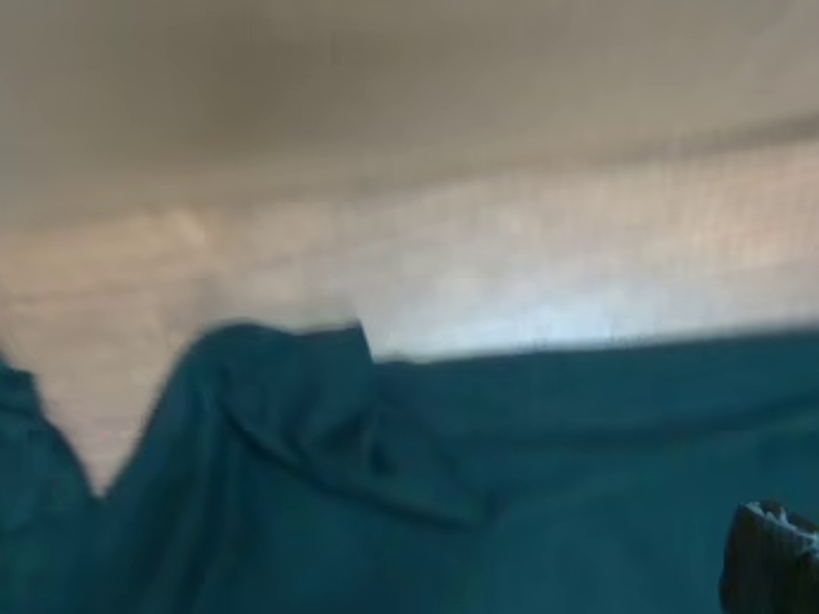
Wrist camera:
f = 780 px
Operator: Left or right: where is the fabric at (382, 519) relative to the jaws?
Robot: The fabric at (382, 519)? right.
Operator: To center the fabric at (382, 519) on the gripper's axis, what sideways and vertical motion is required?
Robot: The gripper should go 12 mm right and 228 mm down.
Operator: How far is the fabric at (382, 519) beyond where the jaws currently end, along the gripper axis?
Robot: Around 227 mm to go.
